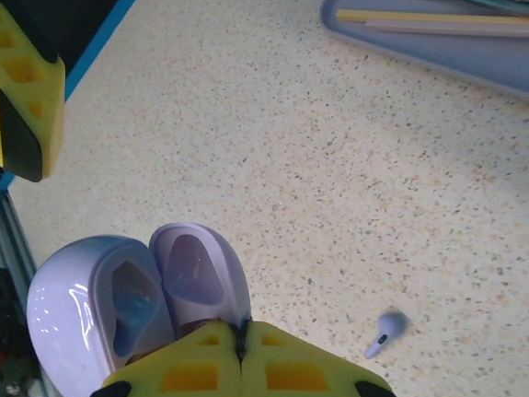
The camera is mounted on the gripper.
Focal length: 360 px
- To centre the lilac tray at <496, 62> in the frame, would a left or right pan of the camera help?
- right
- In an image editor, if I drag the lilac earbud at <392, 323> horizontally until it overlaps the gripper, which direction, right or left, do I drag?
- left
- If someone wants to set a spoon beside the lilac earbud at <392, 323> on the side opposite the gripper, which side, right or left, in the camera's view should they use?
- right
